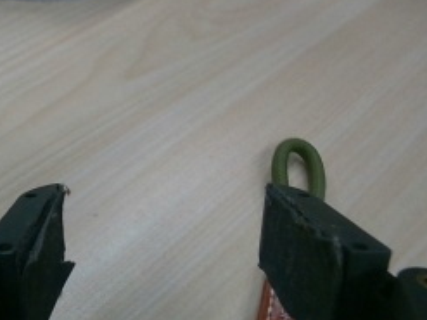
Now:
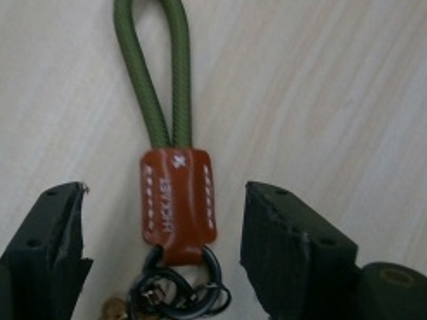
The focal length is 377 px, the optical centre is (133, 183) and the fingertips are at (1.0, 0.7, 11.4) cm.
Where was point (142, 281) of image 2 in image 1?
out of view
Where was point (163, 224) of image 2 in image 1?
out of view
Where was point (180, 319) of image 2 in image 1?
out of view
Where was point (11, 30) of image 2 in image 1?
[190, 144]
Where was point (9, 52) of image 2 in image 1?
[184, 157]
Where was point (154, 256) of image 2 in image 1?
out of view
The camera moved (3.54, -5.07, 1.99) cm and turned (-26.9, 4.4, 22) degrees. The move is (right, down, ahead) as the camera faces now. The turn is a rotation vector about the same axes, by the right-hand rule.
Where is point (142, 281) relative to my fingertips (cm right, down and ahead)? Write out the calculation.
Match in image 1: out of view, so can't triangulate
Depth by eye ≈ 12.2 cm
Right of the camera = (x - centre x) · depth / focal length = (142 - 133) · 12.2 / 377 = 0.3 cm
Down from the camera = (y - centre y) · depth / focal length = (281 - 183) · 12.2 / 377 = 3.2 cm
From the fingertips = (right, down, depth) - fingertips = (0.3, 3.2, 12.2) - (1.0, 0.7, 11.4) = (-0.7, 2.5, 0.8) cm
If I closed now, would that point be between the fingertips? no
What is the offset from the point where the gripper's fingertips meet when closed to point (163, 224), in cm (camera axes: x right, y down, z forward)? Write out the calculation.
Match in image 1: out of view, so can't triangulate
Depth by eye ≈ 12.3 cm
Right of the camera = (x - centre x) · depth / focal length = (163 - 133) · 12.3 / 377 = 1.0 cm
Down from the camera = (y - centre y) · depth / focal length = (224 - 183) · 12.3 / 377 = 1.3 cm
From the fingertips = (right, down, depth) - fingertips = (1.0, 1.3, 12.3) - (1.0, 0.7, 11.4) = (0.0, 0.6, 0.9) cm
If I closed now, would that point be between the fingertips? maybe
